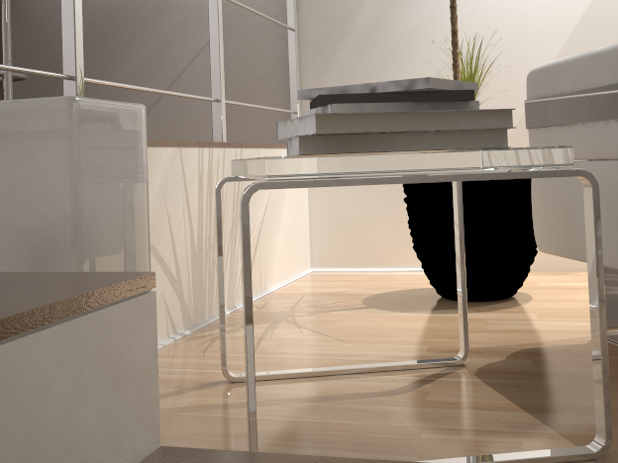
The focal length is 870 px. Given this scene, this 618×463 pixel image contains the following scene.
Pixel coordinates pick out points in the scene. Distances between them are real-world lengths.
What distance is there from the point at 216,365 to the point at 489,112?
0.82 metres

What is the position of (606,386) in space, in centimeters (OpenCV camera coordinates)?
(38, 19, 115)

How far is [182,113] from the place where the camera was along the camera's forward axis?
321 centimetres

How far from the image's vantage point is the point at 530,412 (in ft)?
4.48

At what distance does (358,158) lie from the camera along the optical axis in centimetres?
107

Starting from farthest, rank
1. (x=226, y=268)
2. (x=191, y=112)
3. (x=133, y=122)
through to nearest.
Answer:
(x=191, y=112), (x=226, y=268), (x=133, y=122)

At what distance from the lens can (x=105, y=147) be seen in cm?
105

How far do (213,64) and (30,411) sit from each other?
1838 millimetres

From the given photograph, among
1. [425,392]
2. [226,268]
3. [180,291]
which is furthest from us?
[226,268]

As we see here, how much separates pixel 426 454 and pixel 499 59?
77.4 inches

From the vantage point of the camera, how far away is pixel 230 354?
1830 mm

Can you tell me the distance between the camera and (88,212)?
3.32 feet

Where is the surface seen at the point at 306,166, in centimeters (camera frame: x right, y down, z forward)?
(0, -8, 106)

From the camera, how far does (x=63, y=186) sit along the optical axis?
0.99 meters

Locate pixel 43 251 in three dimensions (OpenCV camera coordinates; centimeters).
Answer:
(-31, 2, 100)

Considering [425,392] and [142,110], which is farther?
[425,392]

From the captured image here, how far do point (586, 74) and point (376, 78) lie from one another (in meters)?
1.50

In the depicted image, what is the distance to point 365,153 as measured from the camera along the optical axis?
1074 millimetres

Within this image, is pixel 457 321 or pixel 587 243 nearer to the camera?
pixel 587 243

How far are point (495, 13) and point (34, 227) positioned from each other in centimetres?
222

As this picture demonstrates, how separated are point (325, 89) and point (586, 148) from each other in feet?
1.96

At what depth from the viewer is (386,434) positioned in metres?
1.28

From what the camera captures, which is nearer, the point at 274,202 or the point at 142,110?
the point at 142,110
